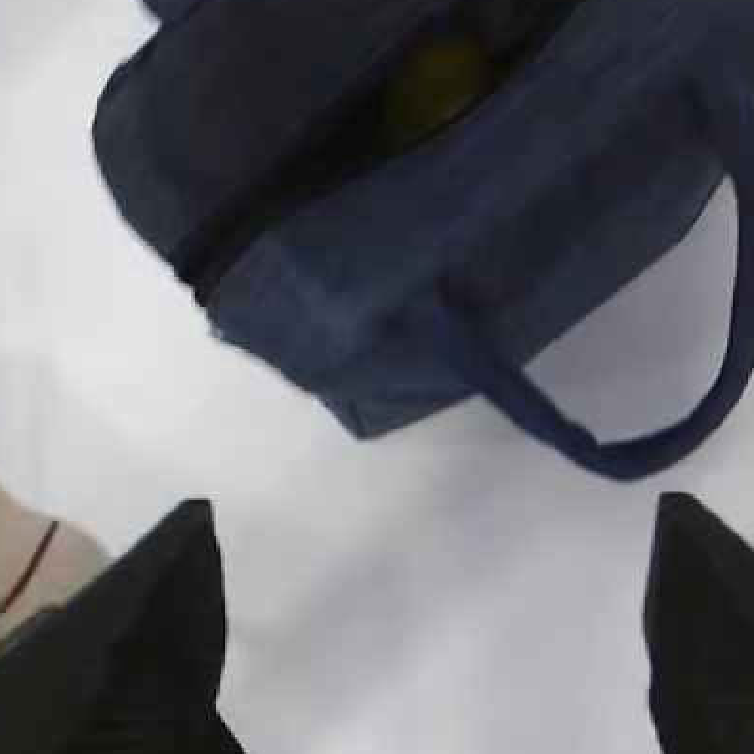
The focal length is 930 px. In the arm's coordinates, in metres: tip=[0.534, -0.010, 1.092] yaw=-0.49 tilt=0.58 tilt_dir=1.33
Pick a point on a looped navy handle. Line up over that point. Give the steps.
Looped navy handle: pixel (735, 123)
Where the gripper would land: (525, 505)
Offset right in the picture ≈ 0.071 m
Offset up in the picture ≈ 0.116 m
Picture right, in the arm's axes = (cos(yaw), sin(yaw)) = (cos(-0.49), sin(-0.49)) = (0.882, -0.471)
Picture up, in the arm's axes = (-sin(yaw), cos(yaw)) = (0.471, 0.882)
Move = offset right × picture right + offset up × picture up = 0.071 × (0.882, -0.471) + 0.116 × (0.471, 0.882) = (0.117, 0.069) m
New position = tip + move = (0.534, -0.010) + (0.117, 0.069) = (0.651, 0.059) m
Distance to move = √(0.117² + 0.069²) = 0.136 m
Lined up to begin with (within 0.02 m)? 0.136 ≥ 0.02, so no
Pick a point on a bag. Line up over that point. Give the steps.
Bag: pixel (367, 245)
Where the gripper would land: (525, 505)
Offset right in the picture ≈ -0.037 m
Offset up in the picture ≈ 0.078 m
Picture right, in the arm's axes = (cos(yaw), sin(yaw)) = (cos(-0.49), sin(-0.49)) = (0.882, -0.471)
Picture up, in the arm's axes = (-sin(yaw), cos(yaw)) = (0.471, 0.882)
Move = offset right × picture right + offset up × picture up = -0.037 × (0.882, -0.471) + 0.078 × (0.471, 0.882) = (0.004, 0.086) m
New position = tip + move = (0.534, -0.010) + (0.004, 0.086) = (0.538, 0.076) m
Distance to move = √(0.004² + 0.086²) = 0.086 m
Lined up to begin with (within 0.02 m)? 0.086 ≥ 0.02, so no
